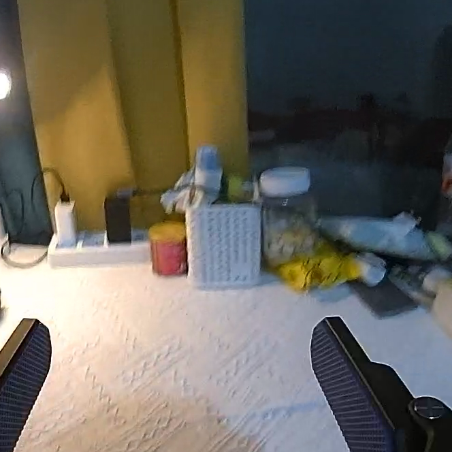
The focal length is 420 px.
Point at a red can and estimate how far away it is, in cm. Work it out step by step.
Location: (168, 250)
Edge pixels: (167, 222), (169, 276)
Size in pixels = sqrt((169 - 167)**2 + (276 - 222)**2) = 54 px
Actual size ~ 7.4 cm
Distance from the camera = focal length * actual size / size in pixels = 420 * 7.4 / 54 = 57.6 cm
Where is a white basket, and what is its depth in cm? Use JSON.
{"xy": [225, 244], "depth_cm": 52.7}
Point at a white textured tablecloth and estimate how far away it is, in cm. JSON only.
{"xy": [187, 446], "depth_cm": 30.6}
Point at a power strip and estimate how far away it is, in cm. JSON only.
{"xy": [97, 250], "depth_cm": 61.3}
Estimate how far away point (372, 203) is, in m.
0.823
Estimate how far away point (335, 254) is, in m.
0.513
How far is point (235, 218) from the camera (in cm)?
51.4
